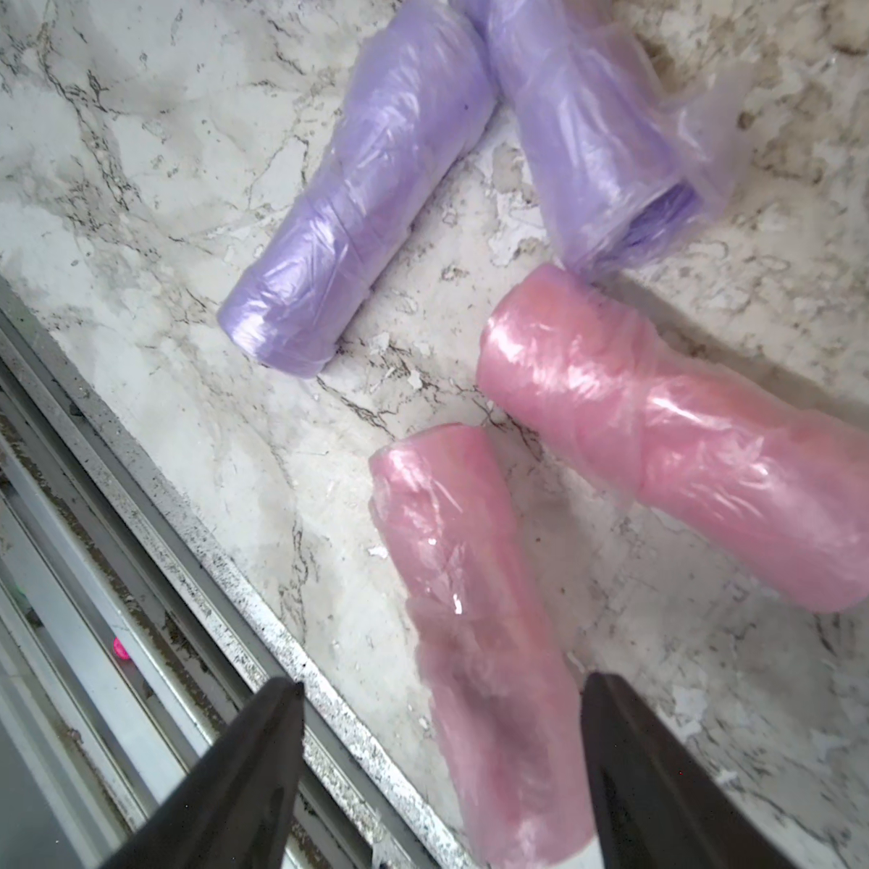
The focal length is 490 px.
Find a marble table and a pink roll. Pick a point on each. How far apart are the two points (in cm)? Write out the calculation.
Marble table: pixel (108, 187), depth ≈ 21.9 cm
Pink roll: pixel (476, 586), depth ≈ 12.1 cm
Gap across the image ≈ 20.9 cm
Depth gap = 21.9 - 12.1 = 9.8 cm
Straight-line distance = √(gap across the image² + depth gap²) = √(20.9² + 9.8²) = 23.1 cm
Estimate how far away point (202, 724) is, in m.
0.191
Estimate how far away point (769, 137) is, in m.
0.131
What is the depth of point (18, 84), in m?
0.242
